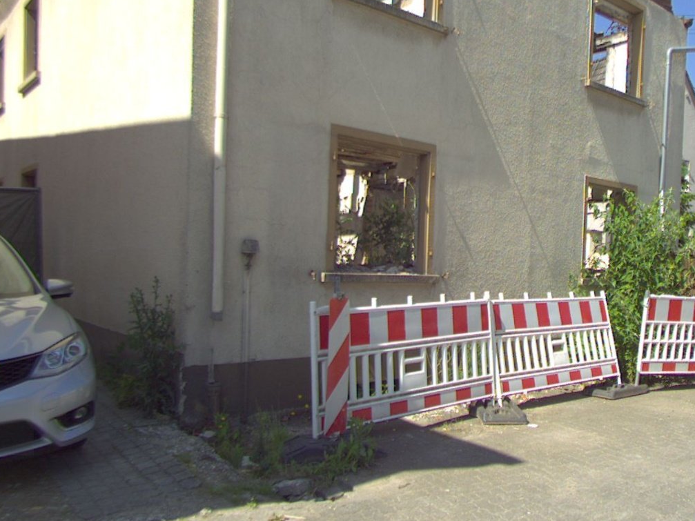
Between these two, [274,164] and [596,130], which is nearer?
[274,164]

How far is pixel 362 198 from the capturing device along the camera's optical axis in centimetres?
1079

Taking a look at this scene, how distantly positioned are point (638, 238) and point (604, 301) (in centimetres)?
90

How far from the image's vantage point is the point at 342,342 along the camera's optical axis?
5151 mm

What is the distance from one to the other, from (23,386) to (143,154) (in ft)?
9.72

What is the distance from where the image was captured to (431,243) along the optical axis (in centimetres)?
714

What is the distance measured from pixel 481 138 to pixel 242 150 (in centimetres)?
296

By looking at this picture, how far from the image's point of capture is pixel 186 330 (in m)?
5.67

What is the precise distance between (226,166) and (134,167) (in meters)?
1.39

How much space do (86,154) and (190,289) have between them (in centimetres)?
333

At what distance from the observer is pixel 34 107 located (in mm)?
10544

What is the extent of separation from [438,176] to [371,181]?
3489 millimetres

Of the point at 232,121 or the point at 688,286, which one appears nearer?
the point at 232,121

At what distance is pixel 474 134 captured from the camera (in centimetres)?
754

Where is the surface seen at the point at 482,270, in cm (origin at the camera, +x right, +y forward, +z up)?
(155, 770, -11)

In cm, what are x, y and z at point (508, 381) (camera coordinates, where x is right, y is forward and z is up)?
(160, 660, -115)

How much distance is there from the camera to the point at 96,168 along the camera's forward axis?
309 inches

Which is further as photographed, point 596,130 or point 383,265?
point 596,130

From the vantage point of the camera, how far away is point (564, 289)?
8.56m

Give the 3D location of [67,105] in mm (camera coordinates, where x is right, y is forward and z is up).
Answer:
(-3421, 8988, 1831)

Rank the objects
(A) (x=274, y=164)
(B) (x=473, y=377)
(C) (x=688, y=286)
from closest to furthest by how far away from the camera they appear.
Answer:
(A) (x=274, y=164) < (B) (x=473, y=377) < (C) (x=688, y=286)

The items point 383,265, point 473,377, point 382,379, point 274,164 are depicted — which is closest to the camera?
point 274,164

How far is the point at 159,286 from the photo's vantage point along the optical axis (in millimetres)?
5781
